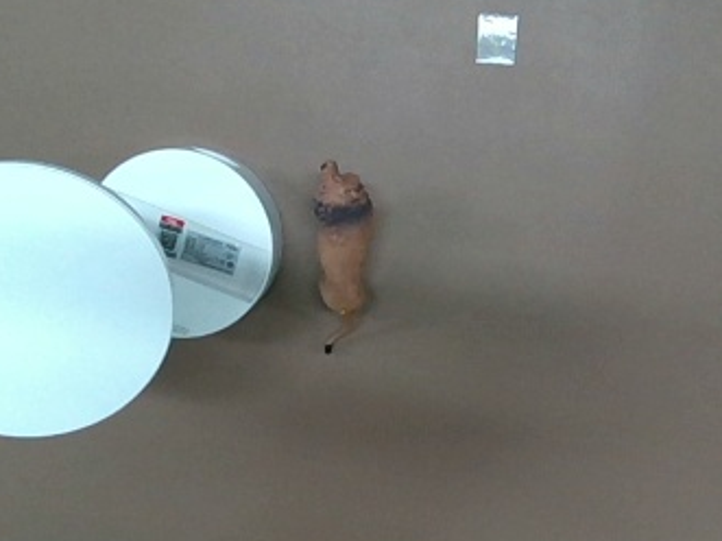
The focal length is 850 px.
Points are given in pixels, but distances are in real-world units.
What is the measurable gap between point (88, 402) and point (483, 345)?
0.279m

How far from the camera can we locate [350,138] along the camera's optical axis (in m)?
0.544

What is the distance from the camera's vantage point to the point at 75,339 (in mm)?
355

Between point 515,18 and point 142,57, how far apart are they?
23.5 cm

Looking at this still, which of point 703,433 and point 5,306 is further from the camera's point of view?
point 703,433

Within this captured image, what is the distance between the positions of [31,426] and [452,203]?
29.1 centimetres

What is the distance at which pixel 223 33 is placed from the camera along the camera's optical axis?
538 mm

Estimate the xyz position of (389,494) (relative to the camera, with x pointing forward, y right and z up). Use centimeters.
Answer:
(58.4, 2.0, -15.6)

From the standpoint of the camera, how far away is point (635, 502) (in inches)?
22.56

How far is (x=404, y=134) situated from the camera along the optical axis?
0.541 meters

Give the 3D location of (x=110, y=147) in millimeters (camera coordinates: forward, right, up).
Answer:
(556, -160, 79)

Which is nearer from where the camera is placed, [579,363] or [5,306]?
[5,306]

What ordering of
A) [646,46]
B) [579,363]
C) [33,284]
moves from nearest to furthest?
[33,284], [646,46], [579,363]

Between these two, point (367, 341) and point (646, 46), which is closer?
point (646, 46)

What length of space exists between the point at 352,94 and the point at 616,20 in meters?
0.171

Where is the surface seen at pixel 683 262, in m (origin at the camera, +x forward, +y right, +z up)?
(0.542, 0.212, 0.005)

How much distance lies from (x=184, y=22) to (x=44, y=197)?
0.237m

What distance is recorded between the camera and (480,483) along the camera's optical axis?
57.8 centimetres

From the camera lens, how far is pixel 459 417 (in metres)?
0.571

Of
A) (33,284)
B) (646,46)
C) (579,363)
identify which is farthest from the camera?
(579,363)

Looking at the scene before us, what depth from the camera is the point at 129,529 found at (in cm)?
60.3

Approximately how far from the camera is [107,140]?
0.555 metres

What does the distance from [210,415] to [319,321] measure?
0.101 m
